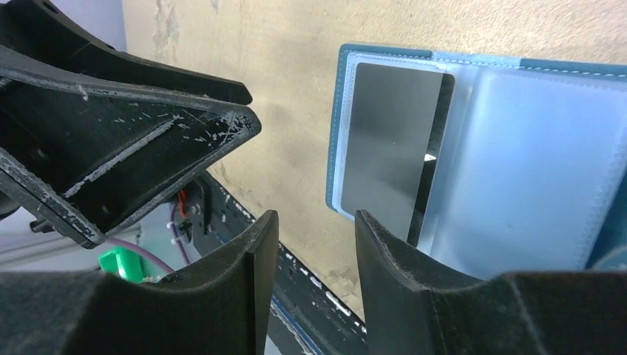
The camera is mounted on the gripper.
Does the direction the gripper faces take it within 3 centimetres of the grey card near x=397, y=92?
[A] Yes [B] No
B
